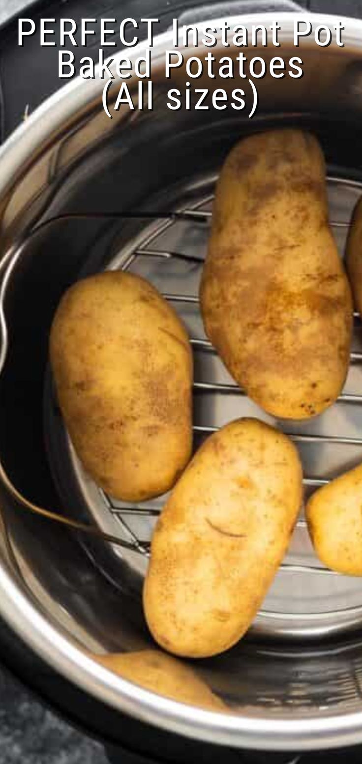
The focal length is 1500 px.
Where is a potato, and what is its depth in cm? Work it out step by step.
Location: (278, 276)
Edge pixels: (264, 133), (289, 418)
Span in pixels = sqrt((289 - 264)^2 + (418 - 133)^2) = 286 px
Real span ≈ 12.0 cm
Depth = focal length * real span / span in pixels = 1500 * 12.0 / 286 = 62.9 cm
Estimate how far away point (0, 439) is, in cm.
67.0
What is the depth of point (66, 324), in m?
0.64
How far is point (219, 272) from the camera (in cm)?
63.9
